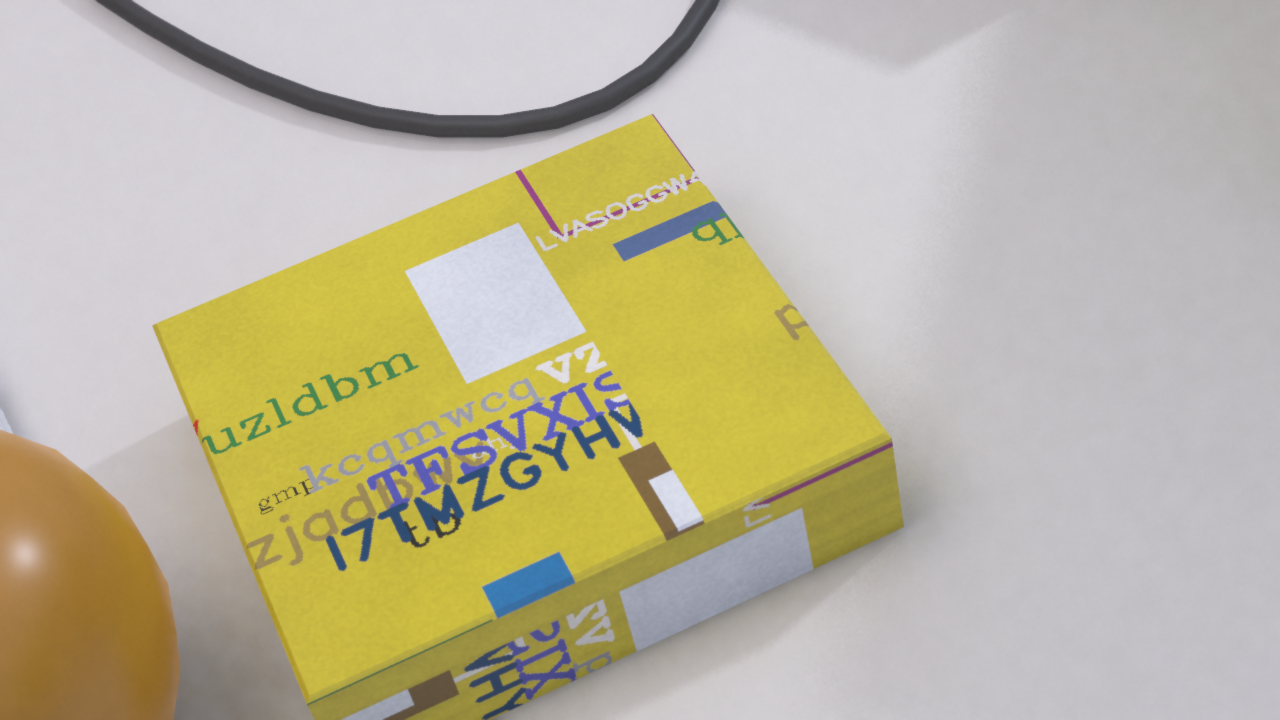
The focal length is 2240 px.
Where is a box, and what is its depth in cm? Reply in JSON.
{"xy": [525, 435], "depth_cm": 32.9}
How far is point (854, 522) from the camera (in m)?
0.326
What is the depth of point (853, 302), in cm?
36.6
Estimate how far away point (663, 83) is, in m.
0.413
